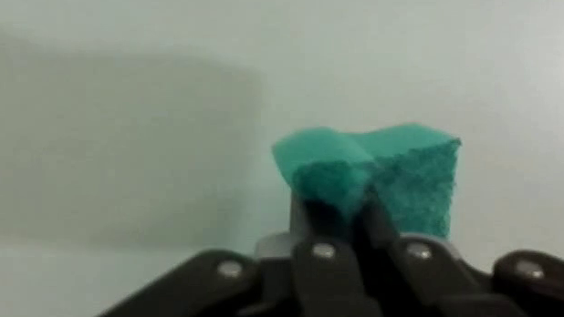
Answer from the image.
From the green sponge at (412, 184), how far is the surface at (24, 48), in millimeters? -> approx. 107 millimeters
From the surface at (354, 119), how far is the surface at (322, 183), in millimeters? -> approx. 68 millimeters
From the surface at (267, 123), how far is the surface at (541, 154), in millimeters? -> approx. 112 millimeters
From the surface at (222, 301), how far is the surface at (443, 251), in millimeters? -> approx. 47 millimeters
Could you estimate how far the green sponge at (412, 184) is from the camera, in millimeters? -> approx. 169 millimeters
